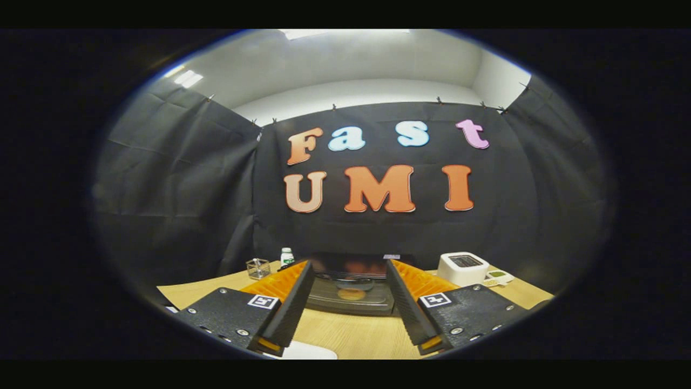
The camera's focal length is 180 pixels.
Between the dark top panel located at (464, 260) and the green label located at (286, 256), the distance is 637mm.
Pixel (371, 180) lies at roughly 924mm from the camera.
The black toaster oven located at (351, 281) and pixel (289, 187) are 849mm apart.
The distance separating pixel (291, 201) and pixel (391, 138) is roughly 725mm.
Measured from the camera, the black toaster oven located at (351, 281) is 368mm away.
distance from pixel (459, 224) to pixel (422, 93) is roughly 1739mm
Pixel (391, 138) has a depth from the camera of 918mm.
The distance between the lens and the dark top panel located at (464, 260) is 476mm.
